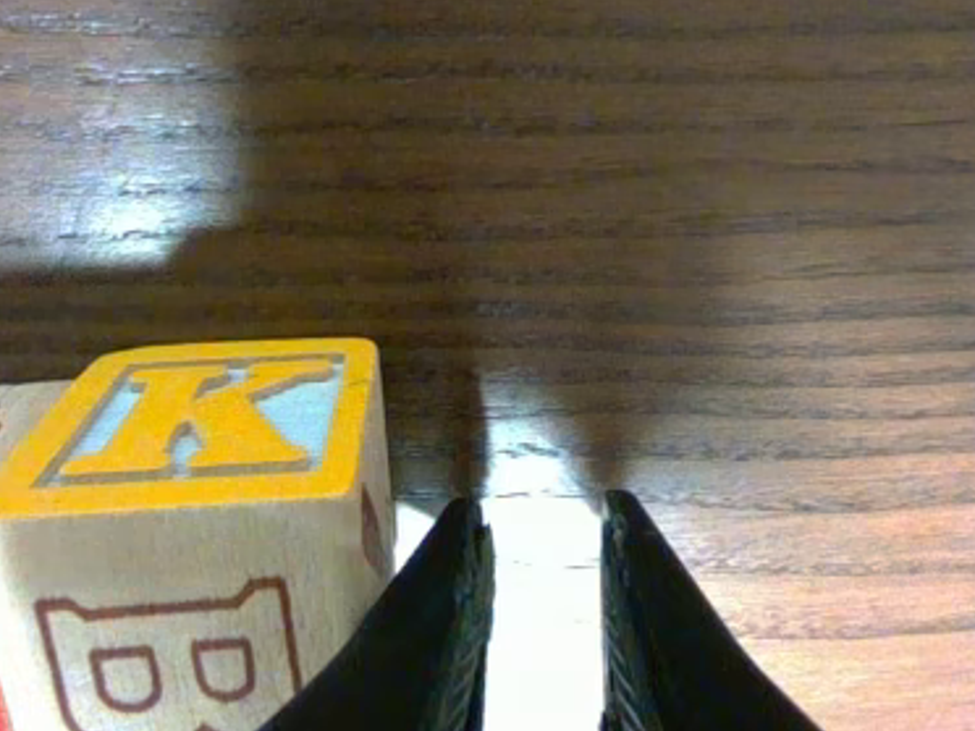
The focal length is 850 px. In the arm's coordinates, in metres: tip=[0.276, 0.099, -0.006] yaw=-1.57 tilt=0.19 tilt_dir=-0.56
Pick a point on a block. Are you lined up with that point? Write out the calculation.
Block: pixel (179, 520)
Spot straight below the gripper: (515, 524)
Gap right in the picture ~ -0.030 m
Gap up in the picture ~ 0.021 m
Picture right, in the arm's axes = (cos(yaw), sin(yaw)) = (cos(-1.57), sin(-1.57)) = (0.001, -1.000)
Picture up, in the arm's axes = (-sin(yaw), cos(yaw)) = (1.000, 0.001)
Move = gap right * picture right + gap up * picture up = -0.030 * (0.001, -1.000) + 0.021 * (1.000, 0.001) = (0.021, 0.030) m
Goal = tip + move = (0.276, 0.099) + (0.021, 0.030) = (0.297, 0.129) m
Length of the move = sqrt(0.021**2 + 0.030**2) = 0.037 m
Lined up (within 0.02 m)? 0.037 >= 0.02, so no
